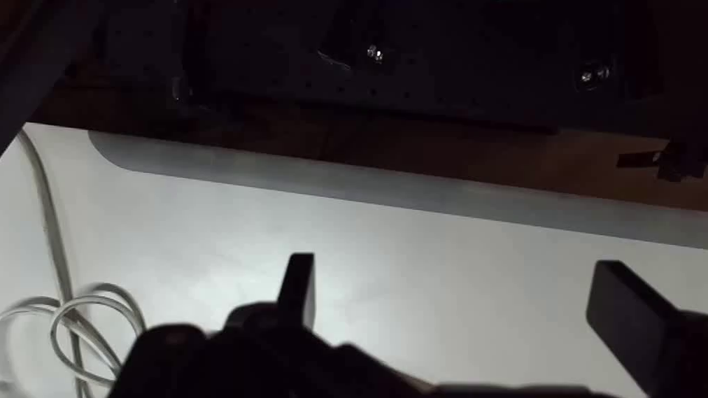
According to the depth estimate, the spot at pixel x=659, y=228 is 487 millimetres from the camera.
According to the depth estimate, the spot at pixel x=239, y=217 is 520 millimetres from the camera.
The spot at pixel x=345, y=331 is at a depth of 520 millimetres.
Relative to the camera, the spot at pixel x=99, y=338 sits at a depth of 544 millimetres.
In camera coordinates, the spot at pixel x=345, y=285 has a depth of 516 millimetres.
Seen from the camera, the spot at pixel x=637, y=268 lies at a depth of 491 millimetres.
